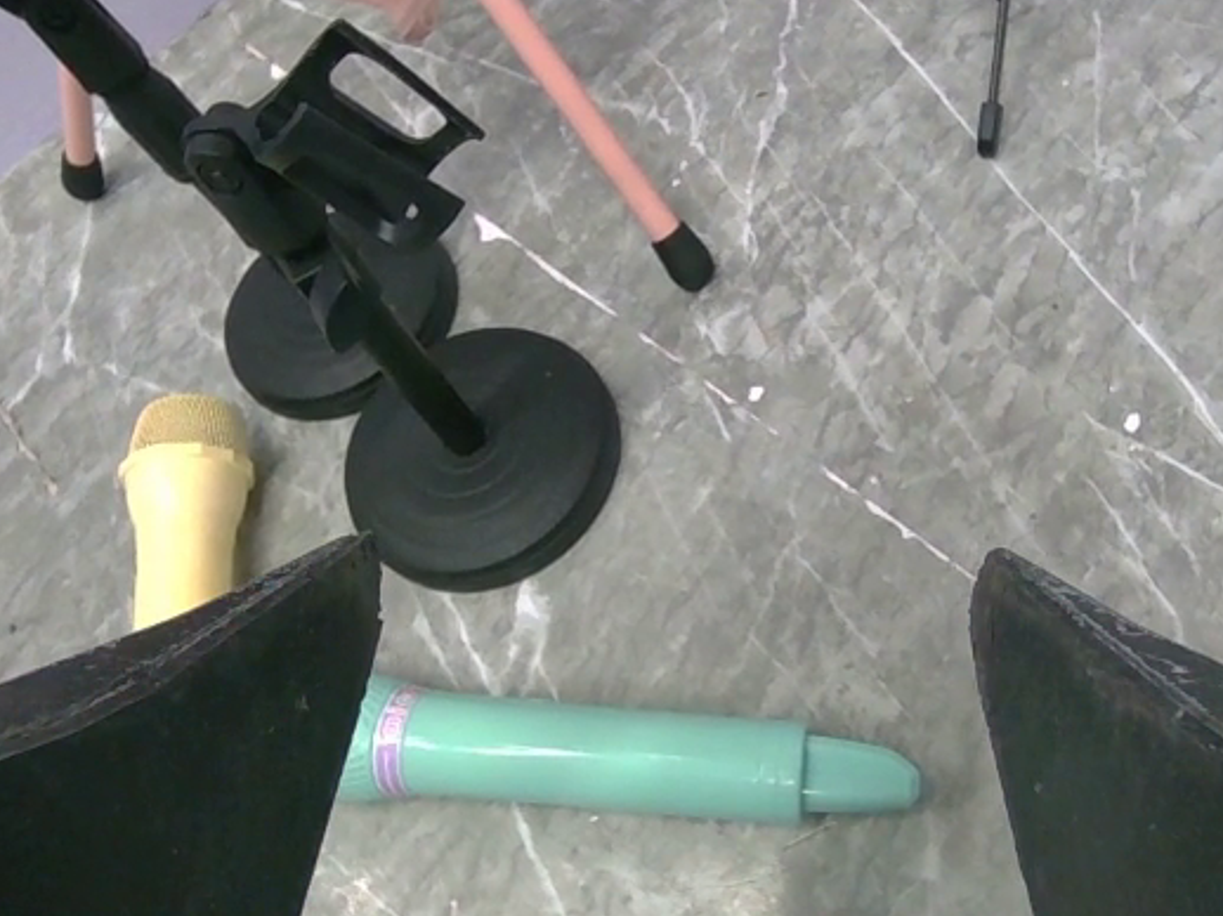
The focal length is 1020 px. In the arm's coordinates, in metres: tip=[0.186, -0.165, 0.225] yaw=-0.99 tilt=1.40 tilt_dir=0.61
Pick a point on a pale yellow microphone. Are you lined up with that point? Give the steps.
Pale yellow microphone: pixel (185, 522)
Where the gripper would land if it went straight down: (813, 801)
Error right in the image ≈ -0.238 m
Error up in the image ≈ 0.107 m
Image right, in the arm's axes = (cos(yaw), sin(yaw)) = (cos(-0.99), sin(-0.99)) = (0.549, -0.836)
Image up, in the arm's axes = (-sin(yaw), cos(yaw)) = (0.836, 0.549)
Move = error right · image right + error up · image up = -0.238 · (0.549, -0.836) + 0.107 · (0.836, 0.549) = (-0.041, 0.258) m
New position = tip + move = (0.186, -0.165) + (-0.041, 0.258) = (0.145, 0.093) m
Distance to move = √((-0.041)² + 0.258²) = 0.261 m
Lined up (within 0.02 m)? 0.261 ≥ 0.02, so no
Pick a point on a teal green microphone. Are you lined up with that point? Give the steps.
Teal green microphone: pixel (626, 754)
Where the gripper would land if it went straight down: (813, 801)
Error right in the image ≈ -0.058 m
Error up in the image ≈ 0.015 m
Image right, in the arm's axes = (cos(yaw), sin(yaw)) = (cos(-0.99), sin(-0.99)) = (0.549, -0.836)
Image up, in the arm's axes = (-sin(yaw), cos(yaw)) = (0.836, 0.549)
Move = error right · image right + error up · image up = -0.058 · (0.549, -0.836) + 0.015 · (0.836, 0.549) = (-0.019, 0.057) m
New position = tip + move = (0.186, -0.165) + (-0.019, 0.057) = (0.167, -0.108) m
Distance to move = √((-0.019)² + 0.057²) = 0.060 m
Lined up (within 0.02 m)? 0.060 ≥ 0.02, so no
